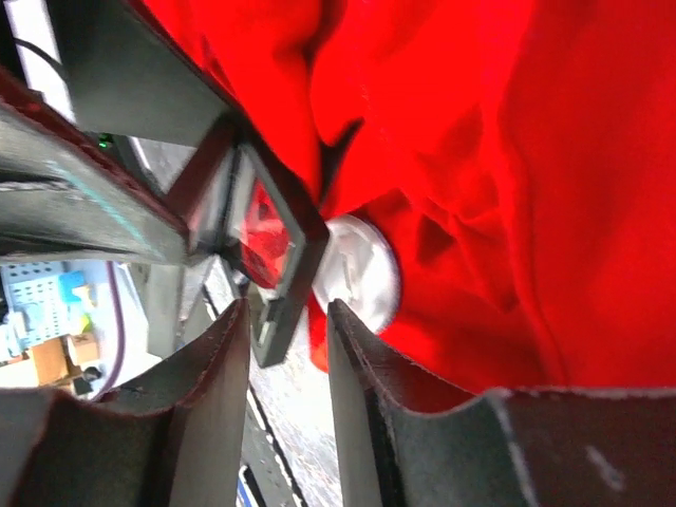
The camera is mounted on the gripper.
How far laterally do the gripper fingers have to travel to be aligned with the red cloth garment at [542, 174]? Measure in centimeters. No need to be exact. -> right: 5
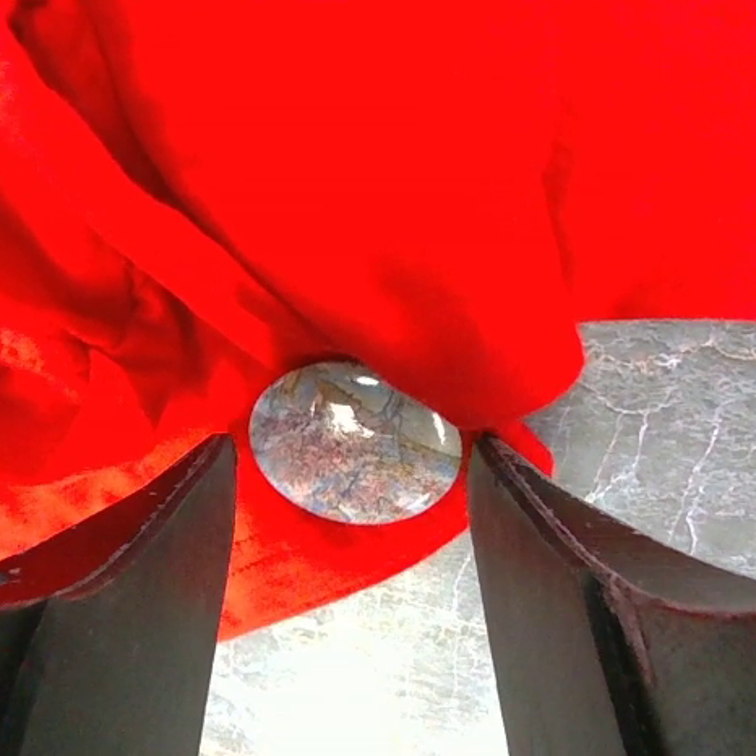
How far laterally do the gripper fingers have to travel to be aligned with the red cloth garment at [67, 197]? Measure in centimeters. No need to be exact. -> left: 4
